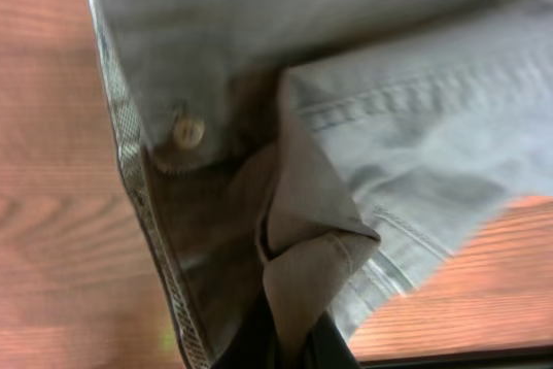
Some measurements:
Suppose a robot drags the grey cloth seen at (398, 111) a little to the left. Relative to the image, is that toward the centre or away from the centre?

toward the centre

Should someone behind the camera, looking the same way, grab the grey cloth seen at (398, 111) with their right or left hand to avoid reaching across their body?

right

